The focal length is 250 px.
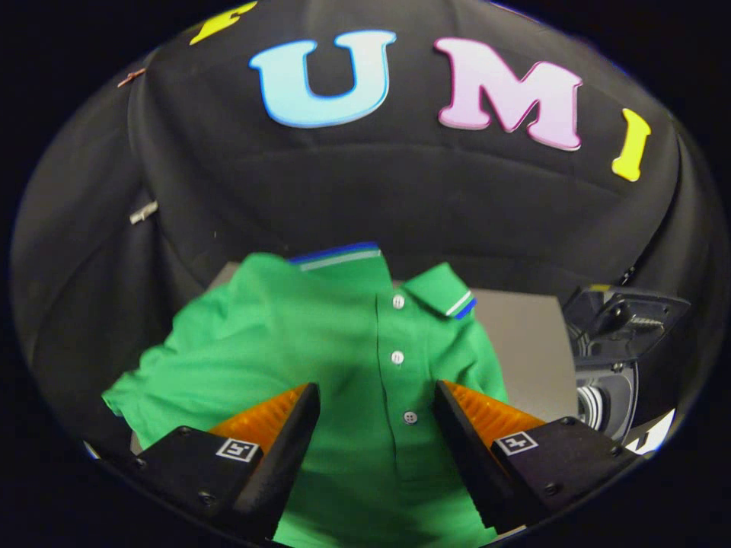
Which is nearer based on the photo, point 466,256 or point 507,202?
point 507,202

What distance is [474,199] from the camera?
569mm

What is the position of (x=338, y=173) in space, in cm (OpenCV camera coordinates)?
(-6.7, -28.0, 56.3)

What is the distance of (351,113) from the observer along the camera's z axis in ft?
1.440

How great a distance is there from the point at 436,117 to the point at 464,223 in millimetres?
331

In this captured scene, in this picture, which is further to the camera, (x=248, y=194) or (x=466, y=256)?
(x=466, y=256)

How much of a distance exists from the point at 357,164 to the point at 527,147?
421mm

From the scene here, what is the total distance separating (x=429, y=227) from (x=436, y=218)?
0.034 metres

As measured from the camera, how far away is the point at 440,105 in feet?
1.324

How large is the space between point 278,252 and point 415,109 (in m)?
0.620

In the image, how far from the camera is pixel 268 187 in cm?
59.9

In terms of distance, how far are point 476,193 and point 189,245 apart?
35.52 inches

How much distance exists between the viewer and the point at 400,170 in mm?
544

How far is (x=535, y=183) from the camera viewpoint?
49.1 cm

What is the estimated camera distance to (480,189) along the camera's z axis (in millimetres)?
546

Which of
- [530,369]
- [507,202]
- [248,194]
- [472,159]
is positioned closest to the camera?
[530,369]

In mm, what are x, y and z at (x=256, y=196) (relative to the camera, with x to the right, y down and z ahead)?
(-306, -250, 622)

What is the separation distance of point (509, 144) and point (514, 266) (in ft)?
1.461

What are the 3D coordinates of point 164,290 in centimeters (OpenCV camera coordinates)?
(-72.2, 5.6, 67.5)

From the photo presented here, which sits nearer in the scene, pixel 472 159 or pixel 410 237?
pixel 472 159

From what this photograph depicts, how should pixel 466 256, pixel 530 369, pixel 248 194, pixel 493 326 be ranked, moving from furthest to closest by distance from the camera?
pixel 466 256 > pixel 248 194 > pixel 493 326 > pixel 530 369

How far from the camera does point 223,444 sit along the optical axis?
2.34 inches

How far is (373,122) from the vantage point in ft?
1.495
